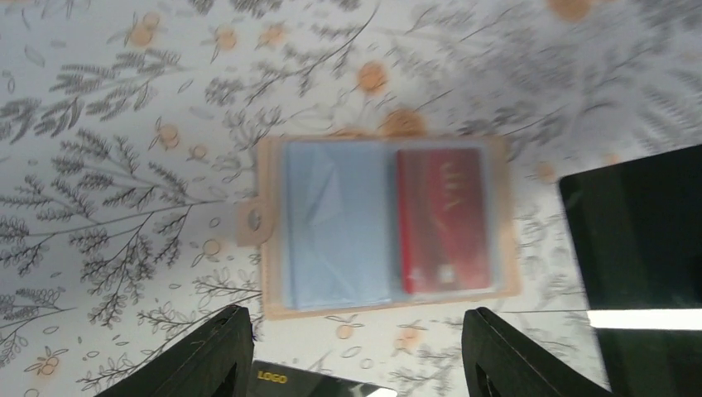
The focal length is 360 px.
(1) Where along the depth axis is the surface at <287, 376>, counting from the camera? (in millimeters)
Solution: 198mm
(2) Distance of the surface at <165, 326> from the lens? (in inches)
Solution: 7.5in
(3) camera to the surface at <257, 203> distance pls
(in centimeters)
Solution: 20.7cm
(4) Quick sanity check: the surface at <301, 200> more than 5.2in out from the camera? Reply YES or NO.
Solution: YES
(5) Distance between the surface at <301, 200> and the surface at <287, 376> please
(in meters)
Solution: 0.099m
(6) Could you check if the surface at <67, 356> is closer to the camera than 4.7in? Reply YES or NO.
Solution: NO
